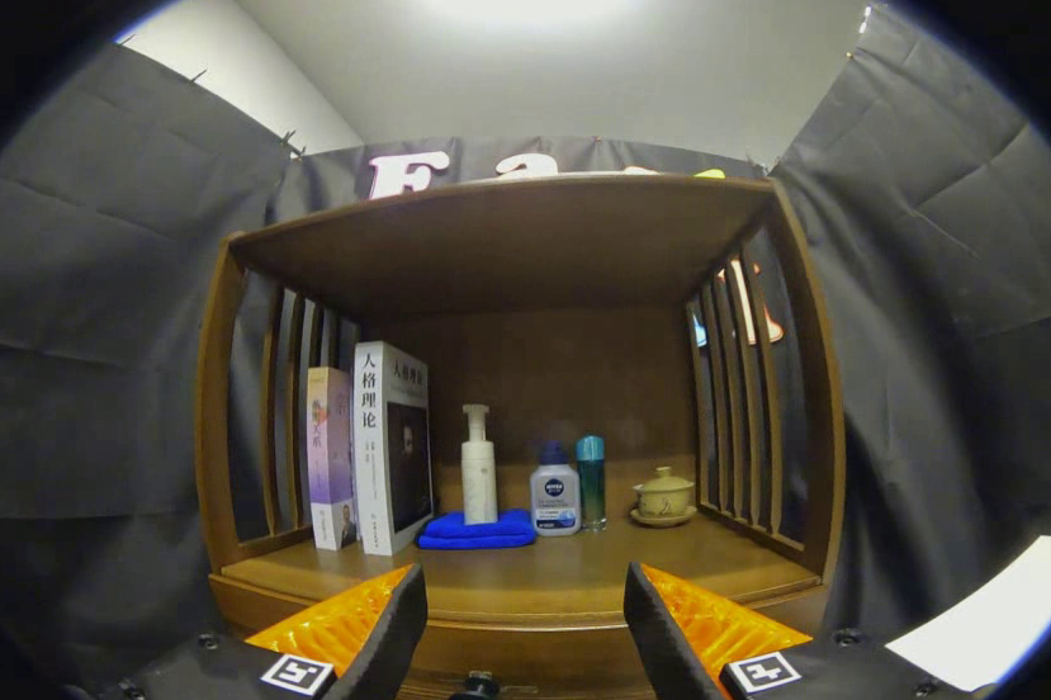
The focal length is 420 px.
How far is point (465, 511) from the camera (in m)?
0.466
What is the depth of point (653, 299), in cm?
58.3
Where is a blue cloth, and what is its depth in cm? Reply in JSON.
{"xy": [451, 537], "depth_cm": 39.9}
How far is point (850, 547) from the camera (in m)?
0.746
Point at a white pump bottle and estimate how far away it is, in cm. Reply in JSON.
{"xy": [474, 450], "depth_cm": 47.6}
